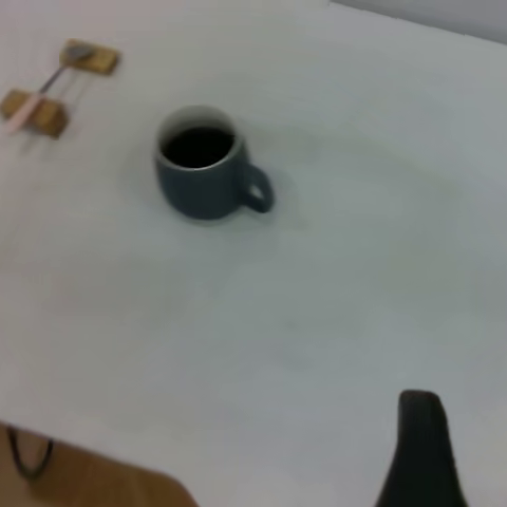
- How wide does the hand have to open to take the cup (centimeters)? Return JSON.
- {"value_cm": 9.8}
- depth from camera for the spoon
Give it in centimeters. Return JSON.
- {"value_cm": 76.1}
